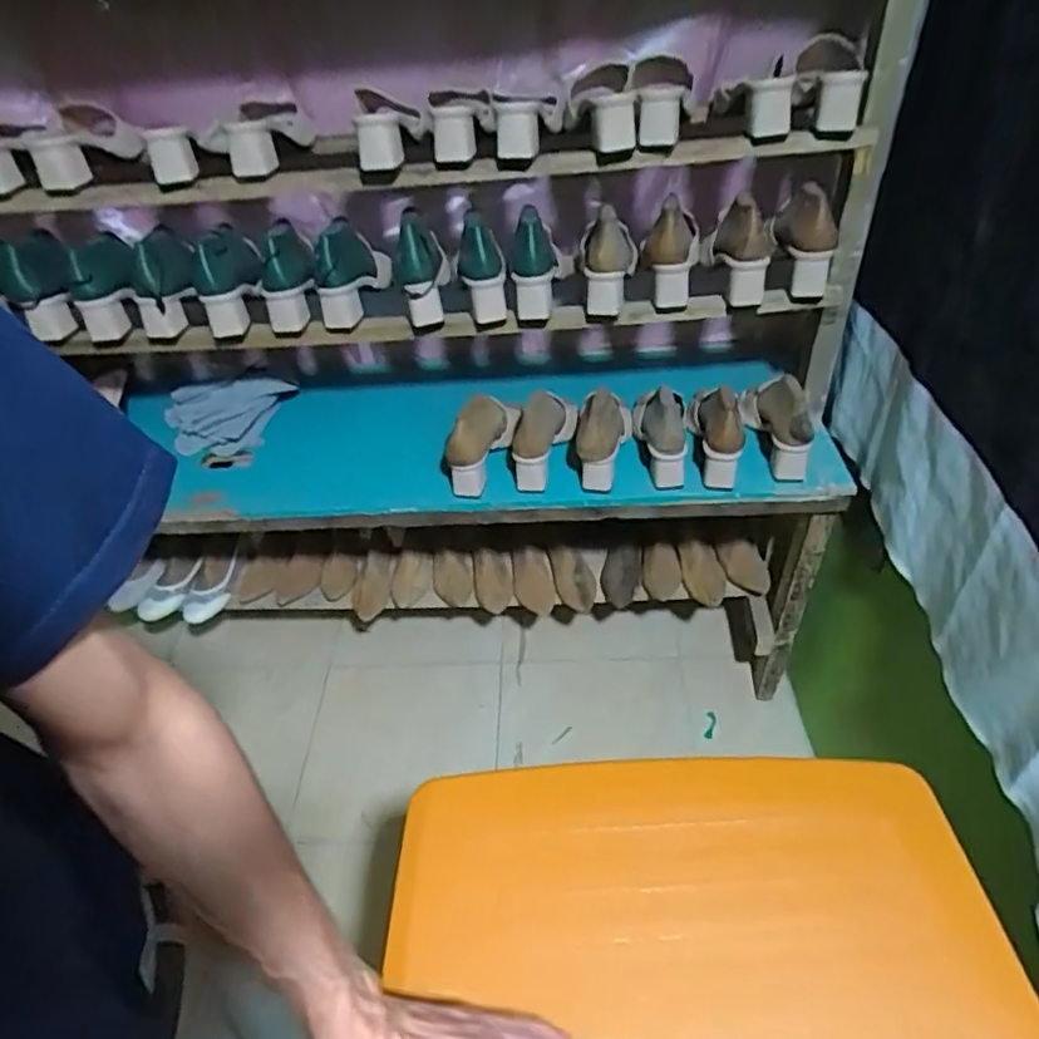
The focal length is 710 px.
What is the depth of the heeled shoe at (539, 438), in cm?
112.8
